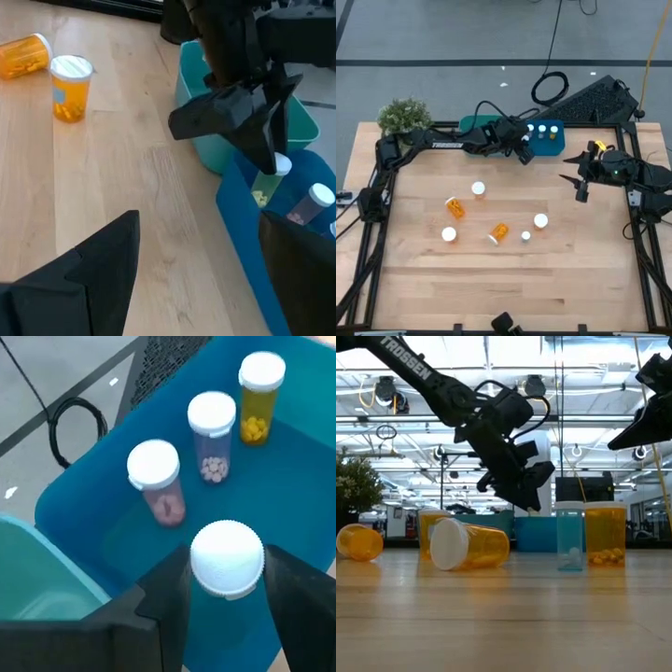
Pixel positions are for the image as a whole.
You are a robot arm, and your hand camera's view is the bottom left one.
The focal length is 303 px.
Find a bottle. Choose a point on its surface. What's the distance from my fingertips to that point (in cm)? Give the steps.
Where the fingertips would meet: pixel (229, 559), depth ~ 11.0 cm
Bottle: pixel (226, 558), depth ~ 10.2 cm
Forward = object depth - fingertip depth = 10.2 - 11.0 = -0.8 cm
Right of the fingertips ~ -0.2 cm
Down from the fingertips ~ -0.2 cm
Total distance = sqrt(forward**2 + right**2 + down**2) = sqrt((-0.8)**2 + (-0.2)**2 + (-0.2)**2) = 0.8 cm
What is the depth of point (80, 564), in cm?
14.1
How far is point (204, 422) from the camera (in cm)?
16.2
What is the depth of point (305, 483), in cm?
21.3
